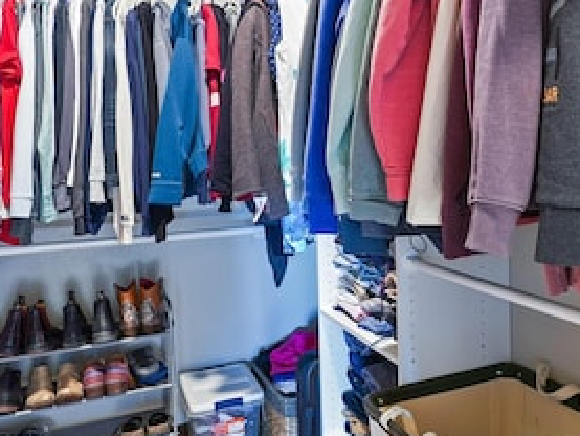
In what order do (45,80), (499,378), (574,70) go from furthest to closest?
(45,80)
(499,378)
(574,70)

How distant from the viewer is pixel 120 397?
2.76 meters

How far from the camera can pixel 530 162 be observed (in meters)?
0.67

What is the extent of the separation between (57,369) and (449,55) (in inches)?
94.7

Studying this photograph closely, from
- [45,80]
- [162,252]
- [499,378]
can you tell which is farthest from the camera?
[162,252]

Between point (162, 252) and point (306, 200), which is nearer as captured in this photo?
point (306, 200)

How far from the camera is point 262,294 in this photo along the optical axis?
3003 millimetres

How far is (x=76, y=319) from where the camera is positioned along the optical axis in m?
2.61

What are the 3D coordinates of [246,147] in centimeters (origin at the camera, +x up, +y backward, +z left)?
(21, -184, 12)

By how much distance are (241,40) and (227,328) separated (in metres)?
1.48

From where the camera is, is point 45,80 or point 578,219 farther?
point 45,80

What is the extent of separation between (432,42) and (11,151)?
5.21 ft

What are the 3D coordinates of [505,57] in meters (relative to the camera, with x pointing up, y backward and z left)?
(0.19, -0.67, -0.25)

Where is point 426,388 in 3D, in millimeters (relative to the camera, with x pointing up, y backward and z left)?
(-390, -1396, -318)

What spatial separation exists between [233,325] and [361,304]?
4.23ft

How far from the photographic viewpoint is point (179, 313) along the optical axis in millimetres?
2916

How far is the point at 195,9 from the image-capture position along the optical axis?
7.34ft

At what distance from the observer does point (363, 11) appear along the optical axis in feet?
3.18

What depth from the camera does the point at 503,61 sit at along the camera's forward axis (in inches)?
26.4

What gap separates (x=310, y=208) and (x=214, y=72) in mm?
1065

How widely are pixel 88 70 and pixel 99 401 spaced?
1.38 metres

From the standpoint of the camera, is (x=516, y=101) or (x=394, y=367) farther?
(x=394, y=367)

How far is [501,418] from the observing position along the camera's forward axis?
148cm
